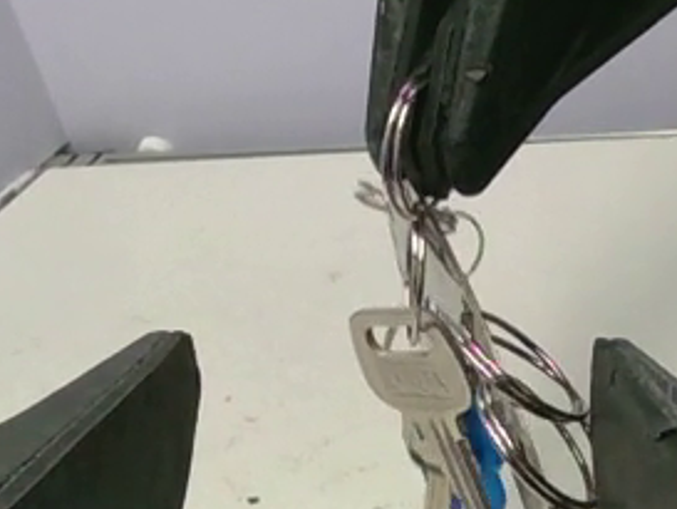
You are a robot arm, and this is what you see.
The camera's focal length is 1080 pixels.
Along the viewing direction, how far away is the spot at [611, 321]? 63.8 cm.
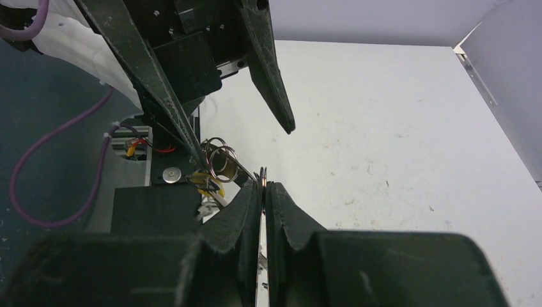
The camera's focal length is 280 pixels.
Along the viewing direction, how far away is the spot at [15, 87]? 49.9 cm.
